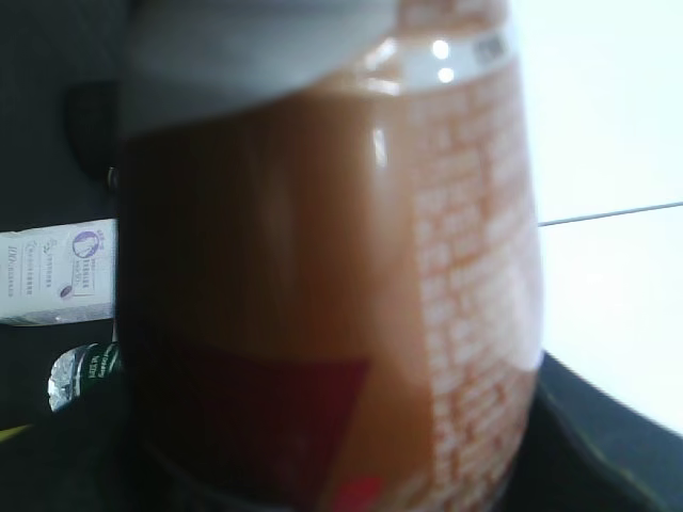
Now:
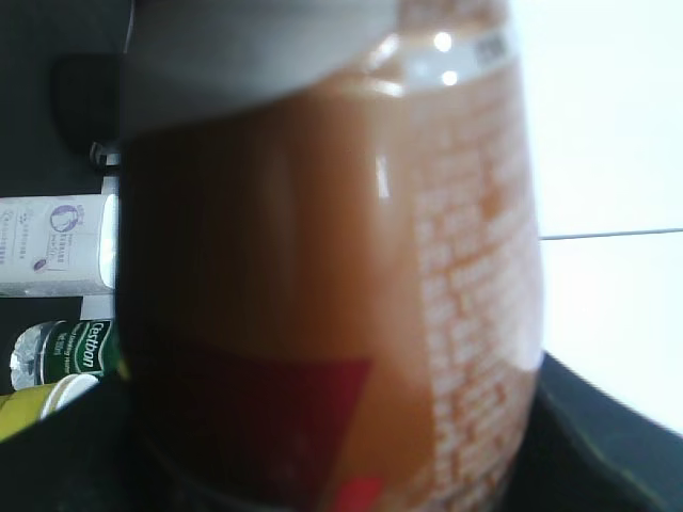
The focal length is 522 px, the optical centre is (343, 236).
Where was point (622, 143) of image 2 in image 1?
[637, 114]
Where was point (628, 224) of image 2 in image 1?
[650, 196]
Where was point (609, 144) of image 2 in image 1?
[624, 117]
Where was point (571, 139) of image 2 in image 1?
[583, 115]
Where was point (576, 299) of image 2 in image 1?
[604, 277]
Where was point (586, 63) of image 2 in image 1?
[592, 37]
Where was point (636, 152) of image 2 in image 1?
[652, 122]
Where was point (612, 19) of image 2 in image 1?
out of view
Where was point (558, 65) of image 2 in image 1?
[563, 42]
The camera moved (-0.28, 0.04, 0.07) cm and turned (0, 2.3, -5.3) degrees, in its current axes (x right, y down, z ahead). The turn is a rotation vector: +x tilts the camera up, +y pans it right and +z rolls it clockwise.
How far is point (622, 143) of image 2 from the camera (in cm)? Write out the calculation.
Same point in image 1: (637, 114)
Lens distortion: small
Corrected for the turn = (637, 114) rotated by (0, -2.3, 5.3) degrees = (620, 143)
Shift in x = 620 - 622 = -2 px, too small to triangulate
Depth ≈ 50.1 cm
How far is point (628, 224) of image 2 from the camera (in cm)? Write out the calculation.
Same point in image 1: (650, 196)
Lens distortion: small
Corrected for the turn = (650, 196) rotated by (0, -2.3, 5.3) degrees = (625, 224)
Shift in x = 625 - 628 = -3 px, too small to triangulate
Depth ≈ 48.7 cm
